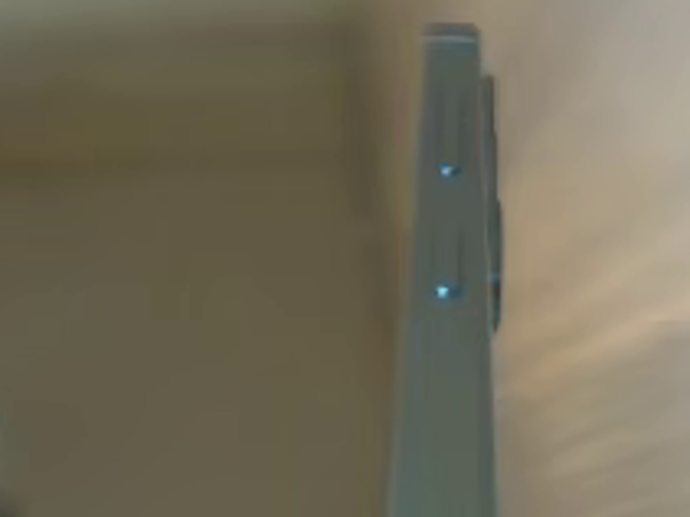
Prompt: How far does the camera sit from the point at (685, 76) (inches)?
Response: 14.4 in

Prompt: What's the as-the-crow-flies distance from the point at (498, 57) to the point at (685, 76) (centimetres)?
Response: 18.7 cm

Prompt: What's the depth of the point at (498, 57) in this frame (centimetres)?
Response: 54.4 cm

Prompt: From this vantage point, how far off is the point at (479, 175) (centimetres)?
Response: 11.4 cm

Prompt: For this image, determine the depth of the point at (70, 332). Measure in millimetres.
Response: 861 mm

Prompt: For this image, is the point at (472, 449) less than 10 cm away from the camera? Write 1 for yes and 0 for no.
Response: 1

